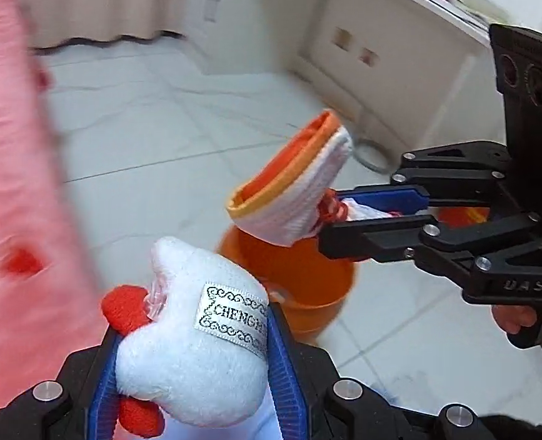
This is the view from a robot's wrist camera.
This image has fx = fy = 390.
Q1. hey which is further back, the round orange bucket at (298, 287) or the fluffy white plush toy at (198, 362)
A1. the round orange bucket

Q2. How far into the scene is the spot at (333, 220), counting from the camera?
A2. 154 mm

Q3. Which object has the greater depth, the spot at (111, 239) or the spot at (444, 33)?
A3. the spot at (444, 33)

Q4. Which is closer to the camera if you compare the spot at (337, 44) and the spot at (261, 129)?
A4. the spot at (261, 129)

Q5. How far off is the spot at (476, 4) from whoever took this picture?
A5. 1042 mm

